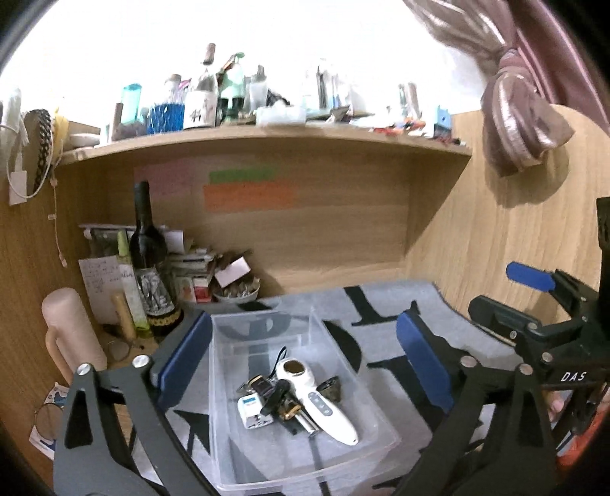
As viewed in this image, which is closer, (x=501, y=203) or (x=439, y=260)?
(x=501, y=203)

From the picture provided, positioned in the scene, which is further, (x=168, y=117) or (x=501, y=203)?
(x=501, y=203)

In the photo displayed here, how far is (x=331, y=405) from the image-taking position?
24.0 cm

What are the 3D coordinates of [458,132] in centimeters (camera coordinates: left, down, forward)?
(-33.0, -24.6, 37.5)

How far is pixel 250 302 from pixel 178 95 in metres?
0.417

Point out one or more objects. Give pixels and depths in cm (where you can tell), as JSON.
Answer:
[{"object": "small bowl", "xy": [236, 291], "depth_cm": 46.5}, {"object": "white plug adapter", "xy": [253, 413], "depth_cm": 20.7}, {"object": "clear plastic bin", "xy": [305, 450]}, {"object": "dark wine bottle", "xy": [146, 267], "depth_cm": 31.2}]

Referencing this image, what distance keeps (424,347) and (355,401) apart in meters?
0.195

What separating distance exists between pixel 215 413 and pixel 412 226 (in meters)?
0.609

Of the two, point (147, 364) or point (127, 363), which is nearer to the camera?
point (147, 364)

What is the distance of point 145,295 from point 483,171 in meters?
0.648

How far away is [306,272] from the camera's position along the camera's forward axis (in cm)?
59.0

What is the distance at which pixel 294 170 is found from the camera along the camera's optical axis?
510mm

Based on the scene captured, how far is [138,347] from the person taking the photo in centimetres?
33.5

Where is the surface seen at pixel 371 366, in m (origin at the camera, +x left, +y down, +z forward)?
(-0.108, 0.187, 0.327)

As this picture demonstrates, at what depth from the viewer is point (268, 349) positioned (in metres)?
0.363

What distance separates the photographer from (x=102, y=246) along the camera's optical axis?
13.28 inches

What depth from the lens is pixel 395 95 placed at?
51.7cm

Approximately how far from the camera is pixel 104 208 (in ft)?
1.336
